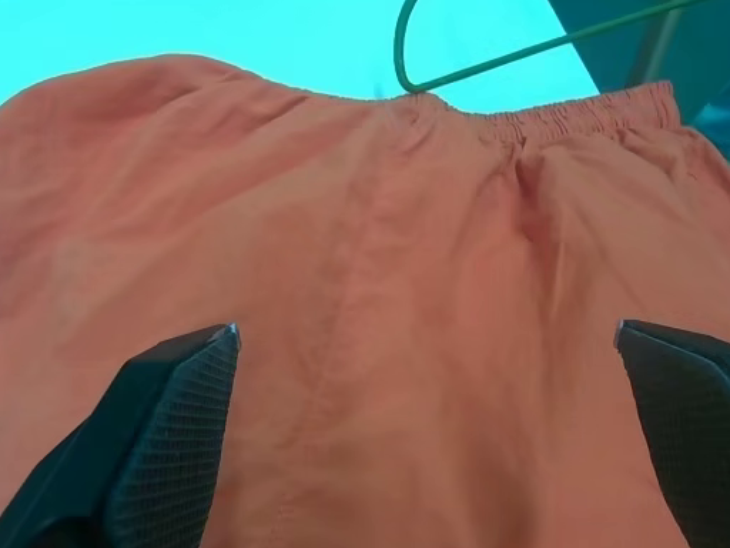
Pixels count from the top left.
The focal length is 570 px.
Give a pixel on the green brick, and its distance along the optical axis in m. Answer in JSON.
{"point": null, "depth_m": null}

Tell me: point x=251, y=97 or the fabric located at x=399, y=304, which is nearer the camera? Answer in JSON.
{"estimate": "fabric located at x=399, y=304"}

